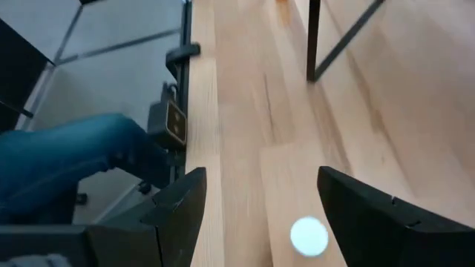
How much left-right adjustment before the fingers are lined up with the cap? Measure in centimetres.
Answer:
right 4.0 cm
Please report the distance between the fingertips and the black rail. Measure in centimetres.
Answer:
29.1 cm
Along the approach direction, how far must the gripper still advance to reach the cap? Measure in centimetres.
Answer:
3.7 cm
